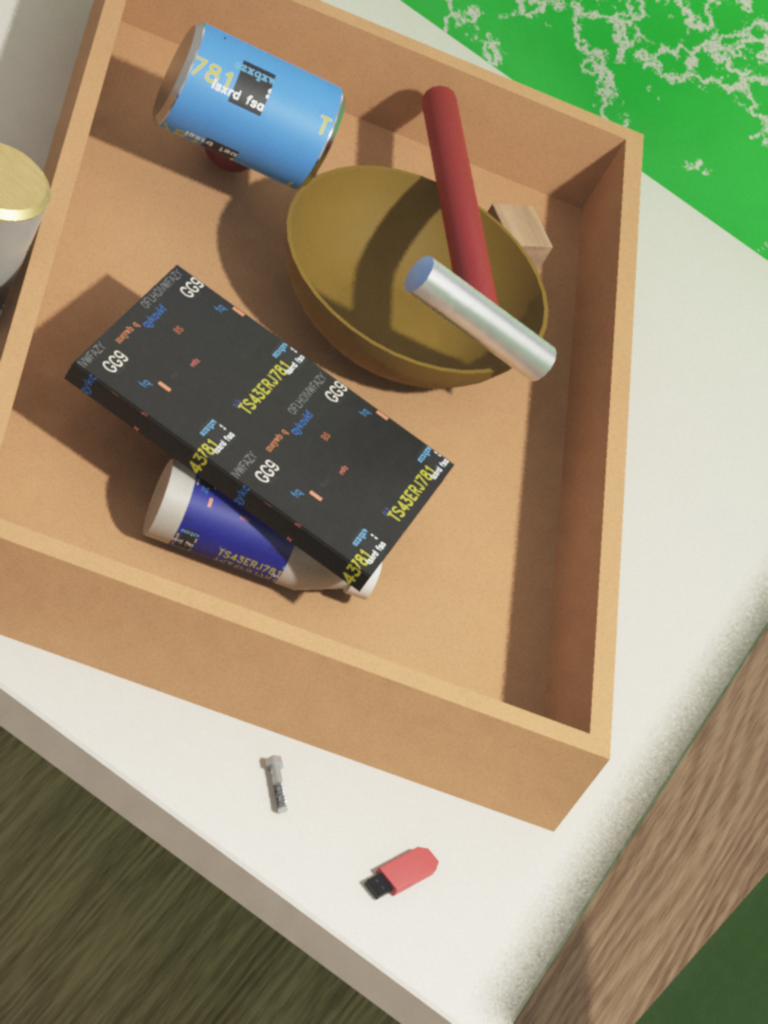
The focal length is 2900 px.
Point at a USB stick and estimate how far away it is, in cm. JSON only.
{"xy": [402, 872], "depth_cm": 164.6}
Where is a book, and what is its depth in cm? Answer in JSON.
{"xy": [262, 424], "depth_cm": 175.6}
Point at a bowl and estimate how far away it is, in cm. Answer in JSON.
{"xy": [369, 263], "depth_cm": 198.6}
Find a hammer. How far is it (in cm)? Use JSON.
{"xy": [468, 252], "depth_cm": 188.7}
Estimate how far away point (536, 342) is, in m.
1.860
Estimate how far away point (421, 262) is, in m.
1.829
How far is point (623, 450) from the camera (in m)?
1.861
